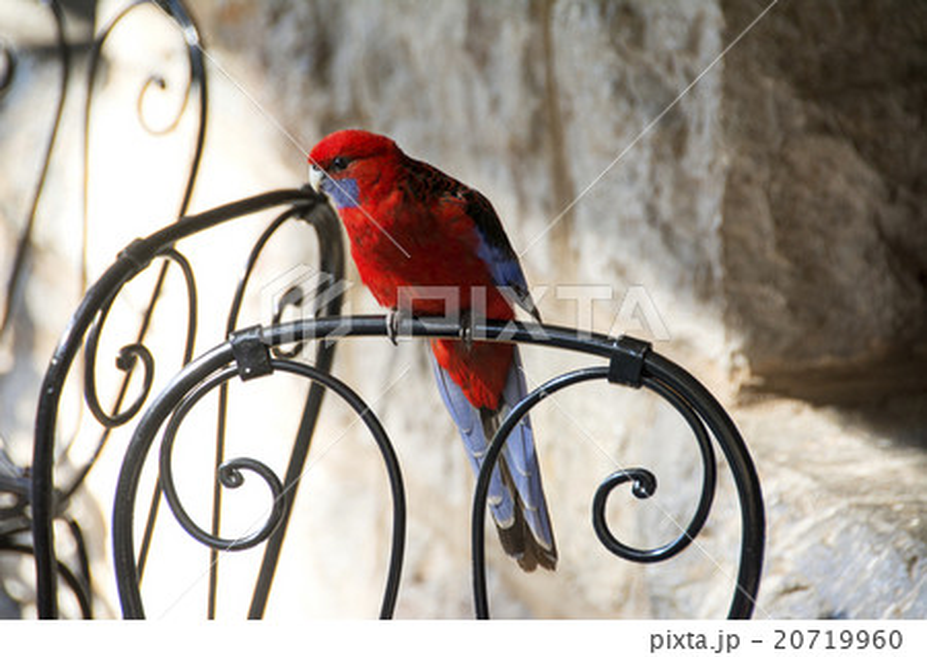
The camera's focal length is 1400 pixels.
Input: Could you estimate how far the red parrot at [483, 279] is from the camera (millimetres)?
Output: 961 mm.
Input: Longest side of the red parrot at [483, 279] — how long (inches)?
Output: 12.6 in.
